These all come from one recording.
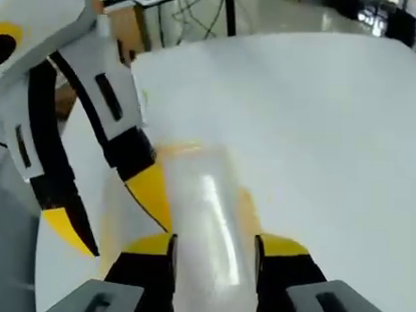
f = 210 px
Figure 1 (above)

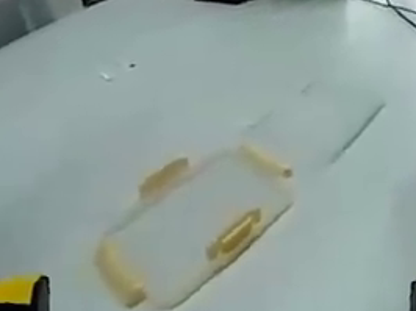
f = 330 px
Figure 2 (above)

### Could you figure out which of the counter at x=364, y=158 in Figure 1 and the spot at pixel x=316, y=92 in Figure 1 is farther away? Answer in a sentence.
Looking at the counter at x=364, y=158 in Figure 1 and the spot at pixel x=316, y=92 in Figure 1, the one further back is the spot at pixel x=316, y=92 in Figure 1.

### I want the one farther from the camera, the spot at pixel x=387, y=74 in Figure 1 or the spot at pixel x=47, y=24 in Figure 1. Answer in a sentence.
When the spot at pixel x=387, y=74 in Figure 1 and the spot at pixel x=47, y=24 in Figure 1 are compared by camera distance, the farther is the spot at pixel x=387, y=74 in Figure 1.

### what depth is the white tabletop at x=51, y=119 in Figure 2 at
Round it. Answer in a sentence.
The range from the camera to the white tabletop at x=51, y=119 in Figure 2 is 19 inches.

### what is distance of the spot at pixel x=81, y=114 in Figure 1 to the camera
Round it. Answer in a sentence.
The estimated depth of the spot at pixel x=81, y=114 in Figure 1 from the camera is 14 inches.

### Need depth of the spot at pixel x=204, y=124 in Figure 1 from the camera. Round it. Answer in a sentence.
The camera depth at the spot at pixel x=204, y=124 in Figure 1 is 12 inches.

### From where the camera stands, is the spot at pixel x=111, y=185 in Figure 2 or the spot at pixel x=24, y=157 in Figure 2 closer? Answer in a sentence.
Out of the spot at pixel x=111, y=185 in Figure 2 and the spot at pixel x=24, y=157 in Figure 2, closest to the camera is the spot at pixel x=111, y=185 in Figure 2.

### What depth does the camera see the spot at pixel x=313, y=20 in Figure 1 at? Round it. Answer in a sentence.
The spot at pixel x=313, y=20 in Figure 1 has a depth from the camera of 104 inches.

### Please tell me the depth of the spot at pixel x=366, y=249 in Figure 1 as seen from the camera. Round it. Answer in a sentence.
The distance between the camera and the spot at pixel x=366, y=249 in Figure 1 comes out to 7 inches.

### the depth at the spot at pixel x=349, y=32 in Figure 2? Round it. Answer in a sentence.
The z-distance from the camera to the spot at pixel x=349, y=32 in Figure 2 is 23 inches.

